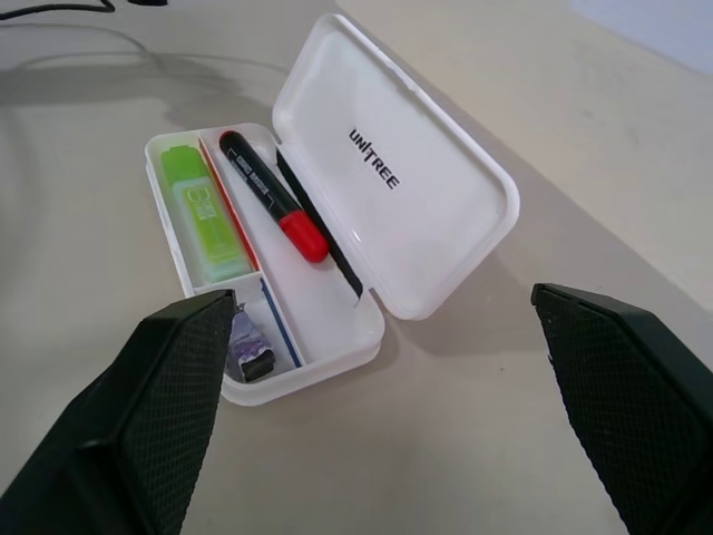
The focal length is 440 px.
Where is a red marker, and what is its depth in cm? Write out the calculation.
Pixel: (273, 195)
Endpoints: (265, 207), (286, 190)
Size in pixels = √((286 - 265)² + (207 - 190)²) = 27 px
Real size ≈ 1.8 cm
Depth = focal length × real size / size in pixels = 440 × 1.8 / 27 = 29.3 cm
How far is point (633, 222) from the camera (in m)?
0.340
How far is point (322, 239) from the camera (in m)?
0.264
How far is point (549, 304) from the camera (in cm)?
9.6
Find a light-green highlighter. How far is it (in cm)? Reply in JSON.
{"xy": [203, 213], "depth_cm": 26.6}
